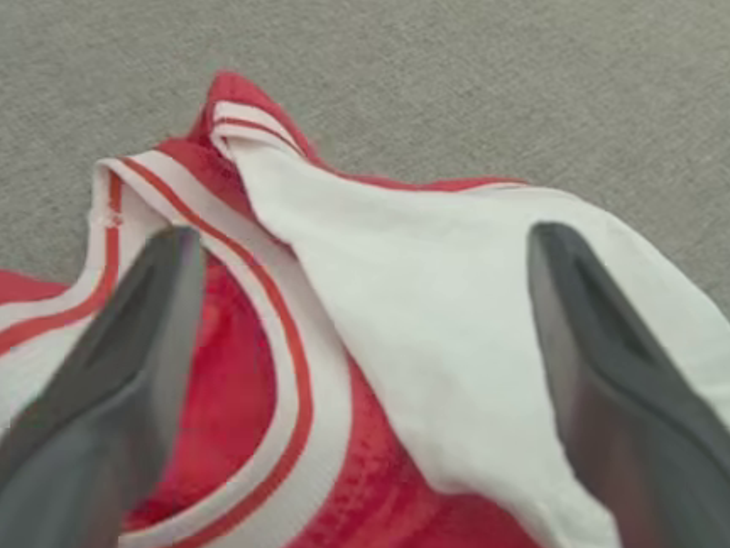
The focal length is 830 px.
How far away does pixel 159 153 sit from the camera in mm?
213

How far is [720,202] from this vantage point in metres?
0.282

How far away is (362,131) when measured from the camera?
0.862ft

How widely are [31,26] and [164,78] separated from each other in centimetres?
5.1

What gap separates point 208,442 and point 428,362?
46mm

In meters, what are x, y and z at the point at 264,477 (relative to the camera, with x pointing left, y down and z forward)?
(0.017, 0.035, 0.145)

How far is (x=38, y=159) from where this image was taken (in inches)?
8.94

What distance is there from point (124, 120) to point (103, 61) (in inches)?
1.19

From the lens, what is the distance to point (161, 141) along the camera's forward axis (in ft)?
0.733

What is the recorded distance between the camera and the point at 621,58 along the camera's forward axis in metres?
0.321

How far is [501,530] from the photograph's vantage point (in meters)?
0.162

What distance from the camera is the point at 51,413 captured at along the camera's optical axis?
0.077 metres

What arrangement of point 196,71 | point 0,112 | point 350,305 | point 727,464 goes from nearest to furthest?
point 727,464 → point 350,305 → point 0,112 → point 196,71

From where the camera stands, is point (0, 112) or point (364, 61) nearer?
point (0, 112)

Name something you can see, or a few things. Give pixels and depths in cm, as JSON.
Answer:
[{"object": "striped neckline", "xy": [252, 359], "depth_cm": 16.7}]

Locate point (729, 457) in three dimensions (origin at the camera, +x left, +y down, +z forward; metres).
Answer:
(-0.031, 0.016, 0.074)

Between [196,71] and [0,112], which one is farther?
[196,71]

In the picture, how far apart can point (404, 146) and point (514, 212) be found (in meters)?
0.066
